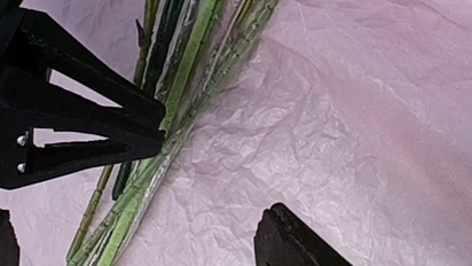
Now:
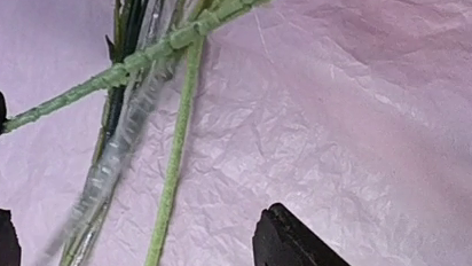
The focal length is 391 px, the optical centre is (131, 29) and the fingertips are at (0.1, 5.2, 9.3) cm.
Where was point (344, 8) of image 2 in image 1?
[396, 21]
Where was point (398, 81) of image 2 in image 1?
[447, 109]
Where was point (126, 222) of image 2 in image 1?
[143, 214]
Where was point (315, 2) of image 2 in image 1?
[367, 10]
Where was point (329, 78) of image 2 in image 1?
[376, 92]
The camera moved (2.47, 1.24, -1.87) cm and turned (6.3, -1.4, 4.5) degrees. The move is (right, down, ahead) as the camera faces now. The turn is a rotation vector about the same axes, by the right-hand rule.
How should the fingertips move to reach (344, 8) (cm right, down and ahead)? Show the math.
In image 1: (396, 21)
Lens distortion: too large to triangulate
Depth ≈ 16.0 cm
Right of the camera ≈ 9.7 cm
Down from the camera ≈ -0.9 cm
From the fingertips = (right, down, depth) - fingertips = (9.7, -0.9, 16.0) - (0.1, 5.2, 9.3) = (9.6, -6.1, 6.7) cm
Between the fingers? no
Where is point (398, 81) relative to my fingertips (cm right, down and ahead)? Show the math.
In image 1: (447, 109)
Lens distortion: too large to triangulate
Depth ≈ 13.8 cm
Right of the camera ≈ 11.3 cm
Down from the camera ≈ 2.2 cm
From the fingertips = (right, down, depth) - fingertips = (11.3, 2.2, 13.8) - (0.1, 5.2, 9.3) = (11.2, -3.0, 4.5) cm
Between the fingers? no
